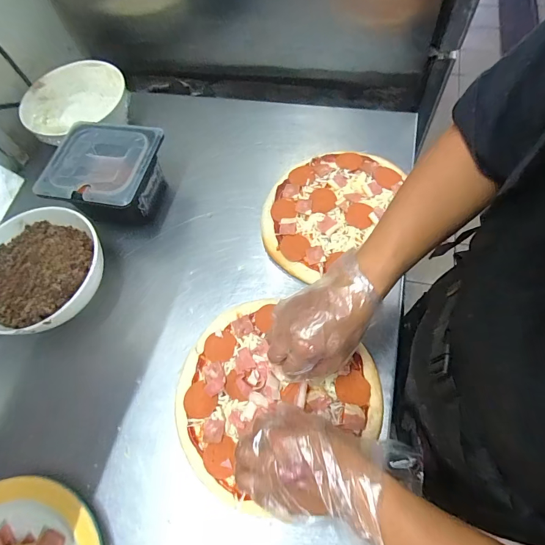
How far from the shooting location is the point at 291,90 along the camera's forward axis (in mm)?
745

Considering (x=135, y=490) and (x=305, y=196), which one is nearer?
(x=135, y=490)

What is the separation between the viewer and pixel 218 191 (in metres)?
0.635

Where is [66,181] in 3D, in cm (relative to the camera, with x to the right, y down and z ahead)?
(-32.9, -14.5, 56.1)

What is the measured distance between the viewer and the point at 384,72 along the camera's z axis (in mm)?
697

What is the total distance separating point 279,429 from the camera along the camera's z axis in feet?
1.171

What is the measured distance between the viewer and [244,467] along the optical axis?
35.8cm

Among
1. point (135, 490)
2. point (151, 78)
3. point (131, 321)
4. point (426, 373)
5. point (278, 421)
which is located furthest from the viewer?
point (151, 78)

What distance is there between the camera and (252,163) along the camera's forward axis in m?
0.656

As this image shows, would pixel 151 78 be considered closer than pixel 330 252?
No

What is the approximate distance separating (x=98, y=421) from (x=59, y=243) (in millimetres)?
274

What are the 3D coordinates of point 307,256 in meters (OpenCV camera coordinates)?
(0.053, -0.024, 0.534)

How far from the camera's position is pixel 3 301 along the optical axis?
1.683 ft

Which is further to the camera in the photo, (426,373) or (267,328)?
(267,328)

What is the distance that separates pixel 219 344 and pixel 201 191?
0.293 meters

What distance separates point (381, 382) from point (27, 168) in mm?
797

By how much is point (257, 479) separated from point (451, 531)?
0.566 ft

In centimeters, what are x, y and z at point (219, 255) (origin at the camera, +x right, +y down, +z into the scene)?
(-8.8, -2.9, 58.0)

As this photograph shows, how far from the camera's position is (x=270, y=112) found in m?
0.714

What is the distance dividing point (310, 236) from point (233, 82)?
1.474 feet

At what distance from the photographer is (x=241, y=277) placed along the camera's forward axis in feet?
1.832

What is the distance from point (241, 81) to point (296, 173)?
0.313 metres

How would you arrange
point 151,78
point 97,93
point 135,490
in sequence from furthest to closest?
point 151,78 > point 97,93 > point 135,490
